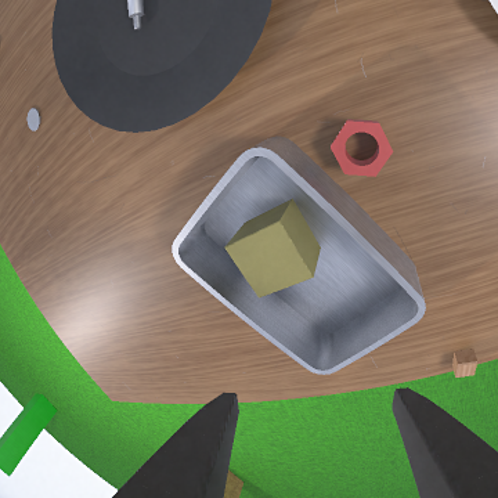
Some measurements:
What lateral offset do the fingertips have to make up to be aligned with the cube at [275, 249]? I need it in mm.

left by 22

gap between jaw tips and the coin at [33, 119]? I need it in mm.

339

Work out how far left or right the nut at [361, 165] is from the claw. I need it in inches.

right by 1.1

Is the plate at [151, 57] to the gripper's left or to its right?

left

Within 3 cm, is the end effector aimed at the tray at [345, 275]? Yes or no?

no

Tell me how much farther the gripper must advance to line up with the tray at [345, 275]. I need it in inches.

3.8

